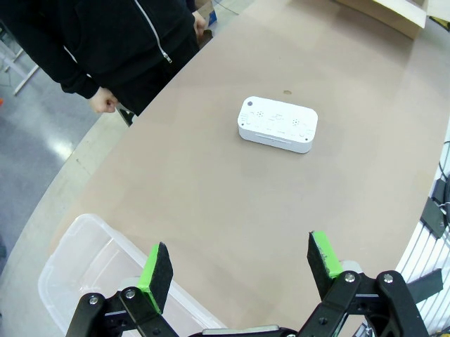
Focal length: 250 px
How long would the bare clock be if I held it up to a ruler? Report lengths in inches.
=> 5.4 in
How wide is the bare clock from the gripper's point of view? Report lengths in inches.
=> 3.2 in
